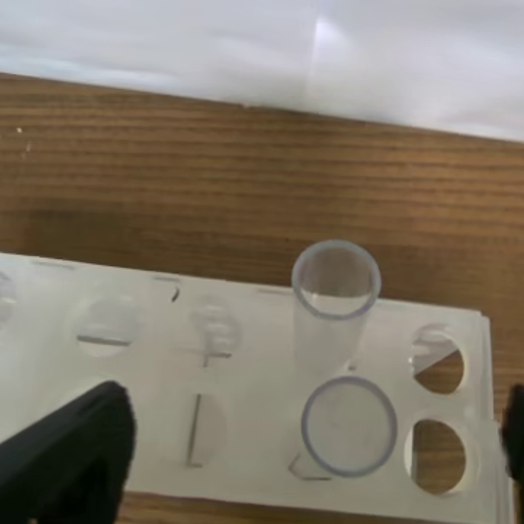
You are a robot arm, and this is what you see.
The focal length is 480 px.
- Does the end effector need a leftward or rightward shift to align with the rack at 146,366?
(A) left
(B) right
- A
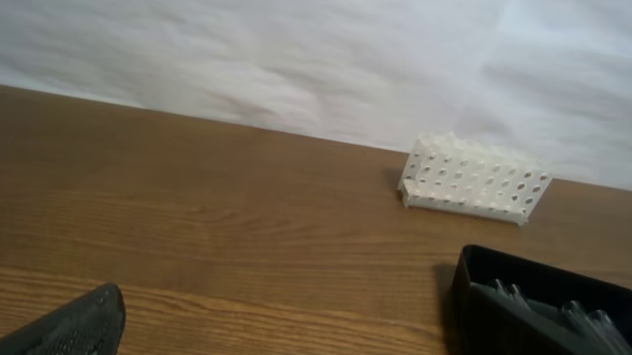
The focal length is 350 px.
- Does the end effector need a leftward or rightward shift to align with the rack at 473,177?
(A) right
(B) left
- A
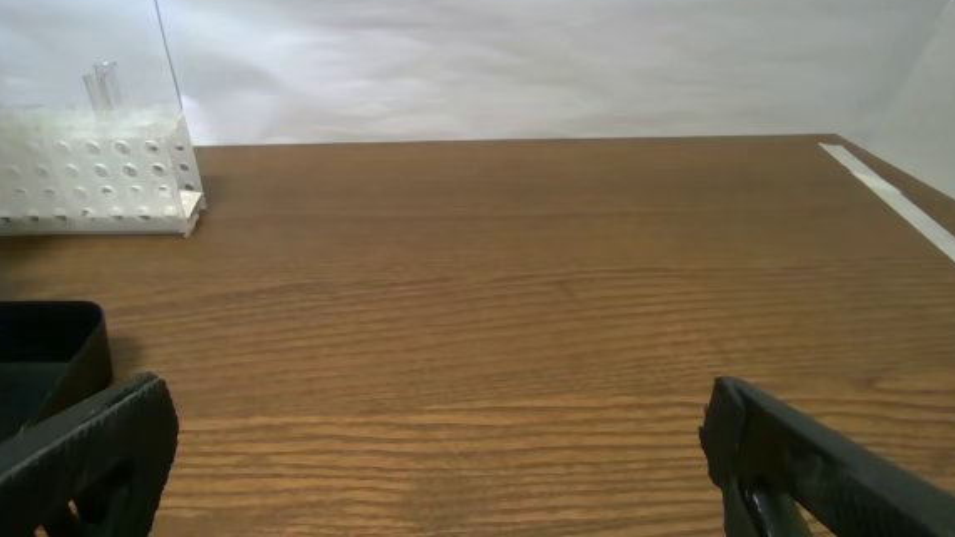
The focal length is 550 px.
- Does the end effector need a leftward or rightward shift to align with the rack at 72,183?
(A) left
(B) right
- A
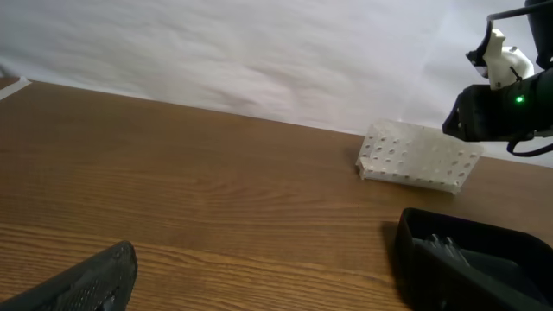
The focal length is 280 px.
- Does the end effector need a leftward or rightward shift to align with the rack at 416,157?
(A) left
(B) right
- B
